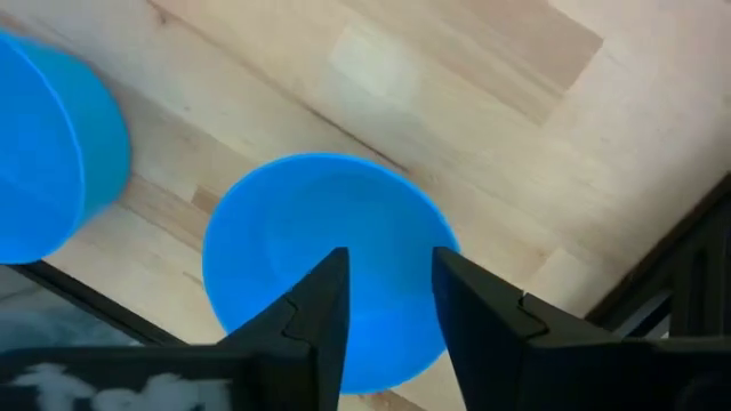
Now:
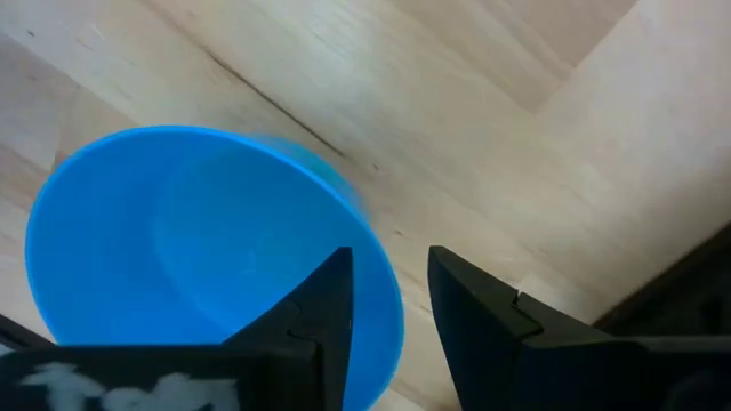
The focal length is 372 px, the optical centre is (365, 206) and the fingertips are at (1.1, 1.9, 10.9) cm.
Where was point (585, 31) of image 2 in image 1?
[570, 65]
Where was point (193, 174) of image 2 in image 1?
[298, 194]
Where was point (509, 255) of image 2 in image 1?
[540, 235]
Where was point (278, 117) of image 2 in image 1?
[357, 147]
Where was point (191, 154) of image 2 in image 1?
[298, 179]
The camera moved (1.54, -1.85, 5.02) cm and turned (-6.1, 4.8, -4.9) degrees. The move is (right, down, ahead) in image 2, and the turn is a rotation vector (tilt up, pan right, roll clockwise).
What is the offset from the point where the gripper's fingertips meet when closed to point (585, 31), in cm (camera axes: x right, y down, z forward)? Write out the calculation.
In image 1: (570, 65)
Lens distortion: small
With the camera's turn undone = (570, 65) rotated by (6.1, -4.8, 4.9) degrees = (552, 42)
Shift in x = 552 − 585 = -33 px
Pixels from centre = 552 − 365 = 187 px
Depth = (focal length × move right − pixels from centre × move ahead) / shift = (372 × 1.54 − 187 × 5.02) / (-33) = (572.88 − 938.74) / (-33) = -365.86 / (-33) = 11.1 cm
Right of the camera ≈ 6.7 cm
Down from the camera ≈ -5.3 cm
From the fingertips = (right, down, depth) − fingertips = (6.7, -5.3, 11.1) − (1.1, 1.9, 10.9) = (5.6, -7.2, 0.2) cm
Is that point where the fingertips would close? no
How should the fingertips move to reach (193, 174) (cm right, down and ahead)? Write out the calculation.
In image 1: (298, 194)
Lens distortion: small
With the camera's turn undone = (298, 194) rotated by (6.1, -4.8, 4.9) degrees = (267, 146)
Shift in x = 267 − 193 = 74 px
Pixels from centre = 267 − 365 = -98 px
Depth = (focal length × move right − pixels from centre × move ahead) / shift = (372 × 1.54 − (-98) × 5.02) / 74 = (572.88 − (-491.96)) / 74 = 1064.84 / 74 = 14.4 cm
Right of the camera = (x − centre x) × depth / focal length = (193 − 365) × 14.4 / 372 = -6.7 cm
Down from the camera = (y − centre y) × depth / focal length = (174 − 206) × 14.4 / 372 = -1.2 cm
From the fingertips = (right, down, depth) − fingertips = (-6.7, -1.2, 14.4) − (1.1, 1.9, 10.9) = (-7.8, -3.1, 3.5) cm
Is that point where the fingertips would close? no
